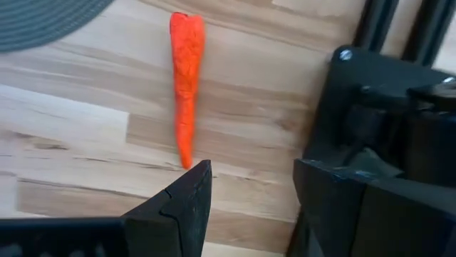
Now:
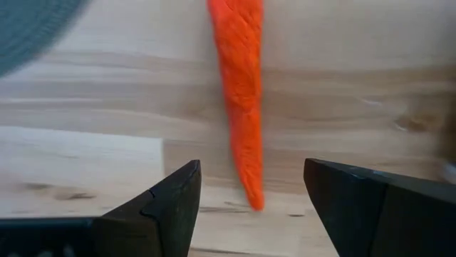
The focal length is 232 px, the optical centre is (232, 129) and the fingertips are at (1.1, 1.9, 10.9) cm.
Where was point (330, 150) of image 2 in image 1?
[235, 134]
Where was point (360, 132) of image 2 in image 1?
[254, 125]
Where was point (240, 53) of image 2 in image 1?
[186, 67]
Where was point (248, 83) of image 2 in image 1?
[189, 84]
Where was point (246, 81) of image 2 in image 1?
[188, 83]
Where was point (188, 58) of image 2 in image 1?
[153, 63]
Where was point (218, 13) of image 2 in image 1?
[176, 42]
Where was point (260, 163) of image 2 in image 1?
[192, 137]
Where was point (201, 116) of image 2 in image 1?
[157, 101]
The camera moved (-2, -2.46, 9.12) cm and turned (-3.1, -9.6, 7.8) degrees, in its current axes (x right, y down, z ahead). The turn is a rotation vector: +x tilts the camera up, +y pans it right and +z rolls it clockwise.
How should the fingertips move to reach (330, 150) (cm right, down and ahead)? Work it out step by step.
Match in image 1: (235, 134)
Lens distortion: small
With the camera's turn undone = (235, 134) rotated by (3.1, 9.6, -7.8) degrees = (274, 118)
Shift in x = 274 - 330 = -56 px
Pixels from centre = 274 - 232 = 42 px
Depth = (focal length * move right - pixels from centre * move ahead) / shift = (232 * (-2) - 42 * 9.12) / (-56) = (-464 - 383.04) / (-56) = -847.04 / (-56) = 15.1 cm
Right of the camera = (x - centre x) * depth / focal length = (330 - 232) * 15.1 / 232 = 6.4 cm
Down from the camera = (y - centre y) * depth / focal length = (150 - 129) * 15.1 / 232 = 1.4 cm
Offset = (right, down, depth) - fingertips = (6.4, 1.4, 15.1) - (1.1, 1.9, 10.9) = (5.3, -0.5, 4.2) cm
Is that point where the fingertips would close? no
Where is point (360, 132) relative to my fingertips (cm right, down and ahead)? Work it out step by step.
Match in image 1: (254, 125)
Lens distortion: small
With the camera's turn undone = (254, 125) rotated by (3.1, 9.6, -7.8) degrees = (293, 106)
Shift in x = 293 - 360 = -67 px
Pixels from centre = 293 - 232 = 61 px
Depth = (focal length * move right - pixels from centre * move ahead) / shift = (232 * (-2) - 61 * 9.12) / (-67) = (-464 - 556.32) / (-67) = -1020.32 / (-67) = 15.2 cm
Right of the camera = (x - centre x) * depth / focal length = (360 - 232) * 15.2 / 232 = 8.4 cm
Down from the camera = (y - centre y) * depth / focal length = (132 - 129) * 15.2 / 232 = 0.2 cm
Offset = (right, down, depth) - fingertips = (8.4, 0.2, 15.2) - (1.1, 1.9, 10.9) = (7.3, -1.7, 4.3) cm
Is that point where the fingertips would close? no
